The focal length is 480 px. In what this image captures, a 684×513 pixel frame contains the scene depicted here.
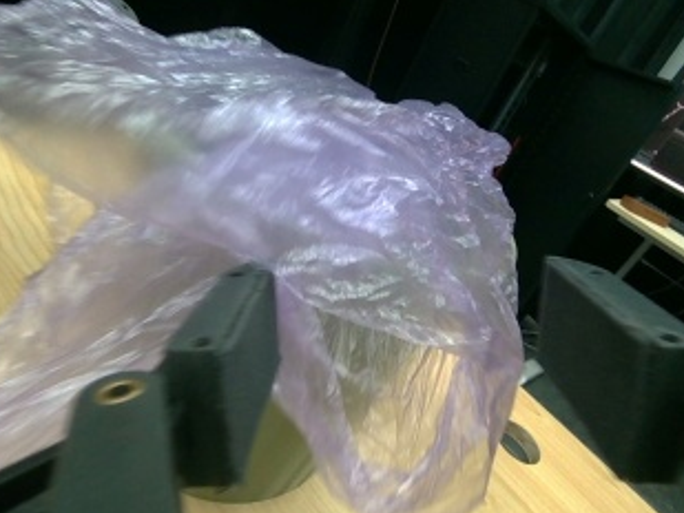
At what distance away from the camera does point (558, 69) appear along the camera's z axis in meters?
1.896

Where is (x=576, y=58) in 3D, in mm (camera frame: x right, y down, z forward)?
(924, -781, 1838)

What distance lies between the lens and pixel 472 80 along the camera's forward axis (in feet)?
5.056

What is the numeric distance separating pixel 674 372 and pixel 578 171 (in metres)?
1.809

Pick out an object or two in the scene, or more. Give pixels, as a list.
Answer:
- bag (286,189)

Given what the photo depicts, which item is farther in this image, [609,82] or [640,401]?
[609,82]

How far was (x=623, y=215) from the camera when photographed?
55.30 inches

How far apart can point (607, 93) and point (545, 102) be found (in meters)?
0.291

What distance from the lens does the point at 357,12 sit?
4.852 feet

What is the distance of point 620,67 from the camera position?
1633 mm

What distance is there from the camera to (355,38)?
1.534 meters

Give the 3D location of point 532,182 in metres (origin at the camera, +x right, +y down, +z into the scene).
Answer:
(0.750, -0.292, 1.857)

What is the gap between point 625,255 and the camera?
1.707 meters

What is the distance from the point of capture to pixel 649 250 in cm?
166.5

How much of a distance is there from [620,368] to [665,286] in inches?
81.94

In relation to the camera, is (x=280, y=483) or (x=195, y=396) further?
(x=280, y=483)

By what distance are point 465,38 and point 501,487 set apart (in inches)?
58.80

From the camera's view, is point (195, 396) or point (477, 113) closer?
point (195, 396)
